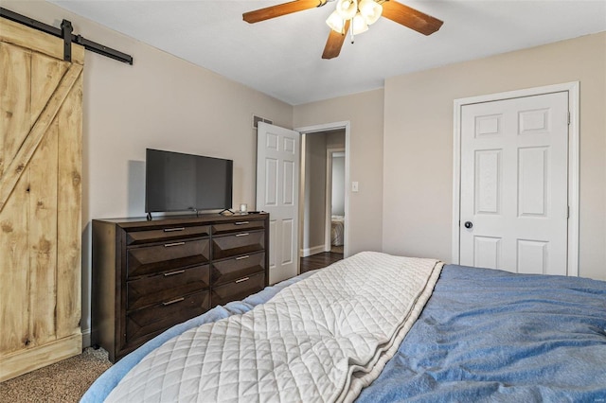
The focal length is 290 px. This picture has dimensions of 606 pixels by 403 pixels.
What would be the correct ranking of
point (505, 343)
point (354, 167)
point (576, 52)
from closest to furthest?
point (505, 343) → point (576, 52) → point (354, 167)

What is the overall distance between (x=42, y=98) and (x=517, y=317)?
9.39 ft

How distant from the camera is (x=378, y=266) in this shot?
167 cm

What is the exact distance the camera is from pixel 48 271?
1966 mm

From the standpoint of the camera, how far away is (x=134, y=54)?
8.28 feet

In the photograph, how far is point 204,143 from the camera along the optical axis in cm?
313

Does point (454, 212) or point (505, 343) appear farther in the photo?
point (454, 212)

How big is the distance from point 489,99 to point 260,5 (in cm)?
220

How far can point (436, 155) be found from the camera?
9.86ft

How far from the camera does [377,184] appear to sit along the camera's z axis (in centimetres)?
360

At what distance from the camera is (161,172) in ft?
8.06

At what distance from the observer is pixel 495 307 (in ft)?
3.82

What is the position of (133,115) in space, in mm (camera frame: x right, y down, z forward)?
(-1453, -737, 2518)

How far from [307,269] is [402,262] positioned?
121 inches

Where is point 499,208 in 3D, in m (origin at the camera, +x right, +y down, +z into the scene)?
(1.82, 0.07, 2.71)

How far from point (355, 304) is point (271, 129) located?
120 inches

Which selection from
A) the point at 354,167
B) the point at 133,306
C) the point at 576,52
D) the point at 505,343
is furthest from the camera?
the point at 354,167

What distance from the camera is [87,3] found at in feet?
6.73

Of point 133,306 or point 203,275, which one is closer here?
point 133,306

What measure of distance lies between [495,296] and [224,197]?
8.16 ft

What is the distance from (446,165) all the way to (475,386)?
8.63 feet

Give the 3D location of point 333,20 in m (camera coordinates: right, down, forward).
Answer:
(0.18, -1.06, 1.71)
